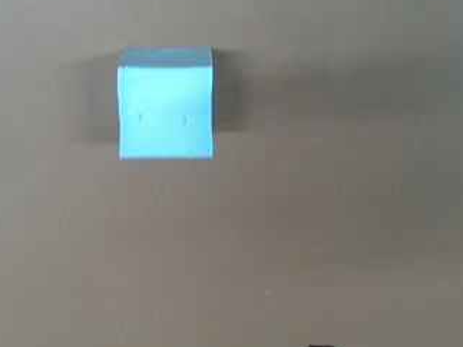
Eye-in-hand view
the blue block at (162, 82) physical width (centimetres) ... 6
